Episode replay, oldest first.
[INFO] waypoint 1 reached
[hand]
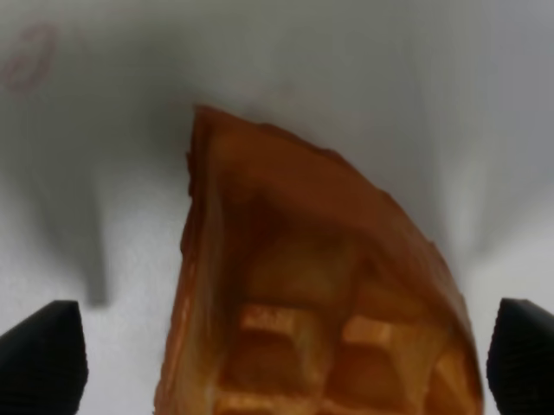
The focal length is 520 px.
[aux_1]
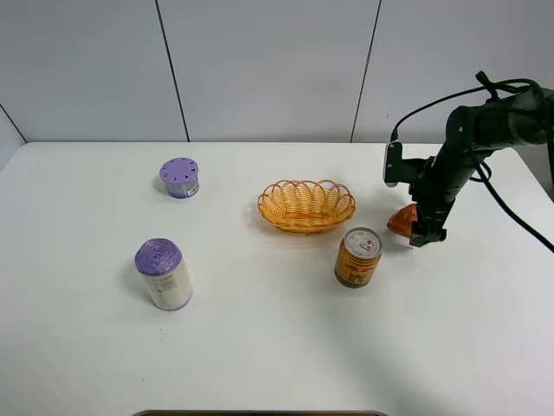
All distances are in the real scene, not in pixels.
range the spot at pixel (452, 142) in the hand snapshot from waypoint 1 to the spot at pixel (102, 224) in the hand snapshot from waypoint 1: 8.9 cm
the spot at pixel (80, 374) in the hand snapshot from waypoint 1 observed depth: 11.0 cm
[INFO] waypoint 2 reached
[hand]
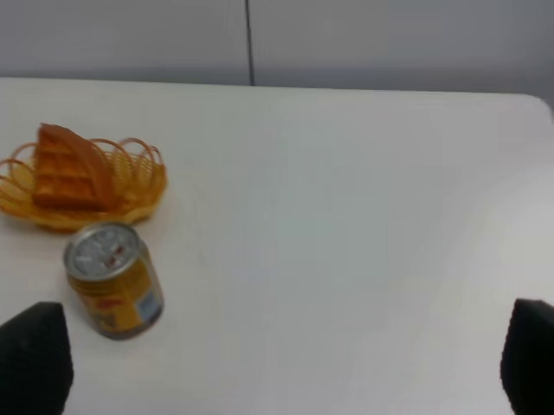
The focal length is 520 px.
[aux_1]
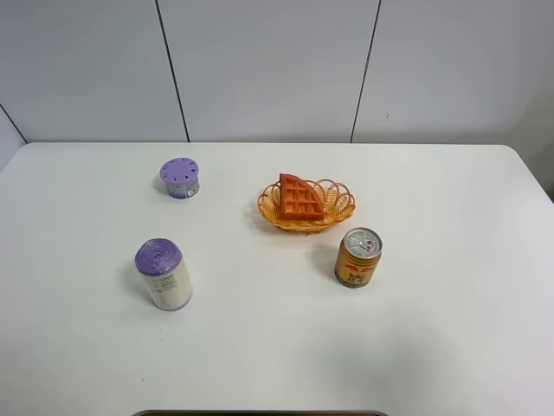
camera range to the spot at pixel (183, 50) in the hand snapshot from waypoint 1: 11.4 cm
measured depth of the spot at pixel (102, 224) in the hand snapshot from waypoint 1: 12.3 cm
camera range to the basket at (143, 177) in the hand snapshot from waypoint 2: 55.1 cm
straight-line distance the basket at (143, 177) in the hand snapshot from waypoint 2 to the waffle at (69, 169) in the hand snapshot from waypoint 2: 7.4 cm
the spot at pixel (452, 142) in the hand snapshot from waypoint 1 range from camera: 13.4 cm
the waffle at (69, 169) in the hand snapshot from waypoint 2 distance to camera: 51.1 cm
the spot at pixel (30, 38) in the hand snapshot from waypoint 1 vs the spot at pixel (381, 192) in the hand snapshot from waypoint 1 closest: The spot at pixel (30, 38) in the hand snapshot from waypoint 1
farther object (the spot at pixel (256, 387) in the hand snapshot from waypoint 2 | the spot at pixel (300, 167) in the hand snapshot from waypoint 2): The spot at pixel (300, 167) in the hand snapshot from waypoint 2
